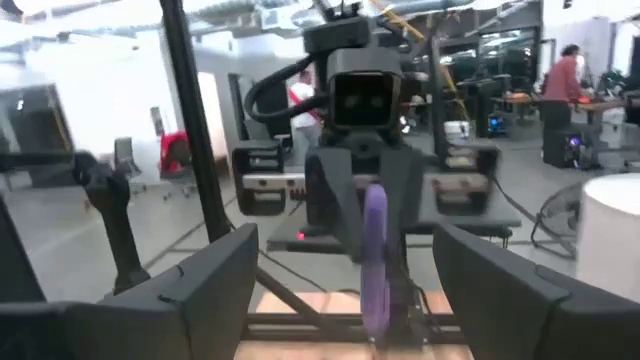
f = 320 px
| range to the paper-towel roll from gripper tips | 32.0 cm |
